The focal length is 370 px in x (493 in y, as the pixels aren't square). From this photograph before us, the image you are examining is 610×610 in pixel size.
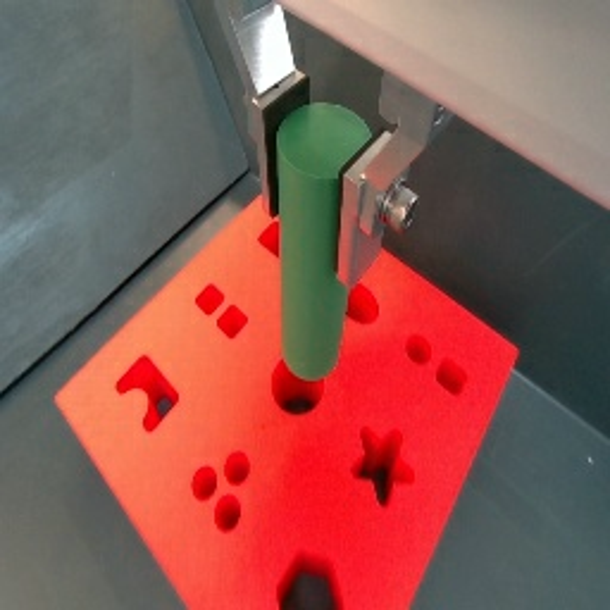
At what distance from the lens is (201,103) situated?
1.305 ft

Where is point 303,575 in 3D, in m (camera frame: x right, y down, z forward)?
(0.004, 0.128, 0.232)

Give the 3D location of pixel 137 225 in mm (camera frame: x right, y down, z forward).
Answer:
(-153, -57, 352)

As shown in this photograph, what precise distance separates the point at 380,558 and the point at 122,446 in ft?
0.522

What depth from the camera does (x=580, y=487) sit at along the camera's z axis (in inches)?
10.37

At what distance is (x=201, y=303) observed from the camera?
0.286 meters

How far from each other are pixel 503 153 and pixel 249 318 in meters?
0.201

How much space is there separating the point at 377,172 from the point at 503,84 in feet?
0.146

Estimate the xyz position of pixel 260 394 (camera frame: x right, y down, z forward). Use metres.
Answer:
(-0.024, 0.044, 0.244)

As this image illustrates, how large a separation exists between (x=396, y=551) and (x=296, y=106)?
0.578 ft

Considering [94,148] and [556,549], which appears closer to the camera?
[556,549]

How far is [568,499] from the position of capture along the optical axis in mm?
260

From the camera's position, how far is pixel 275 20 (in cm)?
12.0

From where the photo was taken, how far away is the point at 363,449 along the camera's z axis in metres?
0.245

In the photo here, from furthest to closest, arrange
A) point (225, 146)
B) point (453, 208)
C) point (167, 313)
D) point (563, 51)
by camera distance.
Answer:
point (225, 146)
point (453, 208)
point (167, 313)
point (563, 51)

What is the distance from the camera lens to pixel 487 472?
0.269m

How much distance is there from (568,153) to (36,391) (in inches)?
14.11

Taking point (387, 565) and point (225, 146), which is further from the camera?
point (225, 146)

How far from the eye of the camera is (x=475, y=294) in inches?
12.23

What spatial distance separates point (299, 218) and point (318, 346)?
5.9cm

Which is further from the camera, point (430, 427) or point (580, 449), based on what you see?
point (580, 449)

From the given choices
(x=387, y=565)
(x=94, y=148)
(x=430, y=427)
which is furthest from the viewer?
(x=94, y=148)

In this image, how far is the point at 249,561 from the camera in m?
0.198
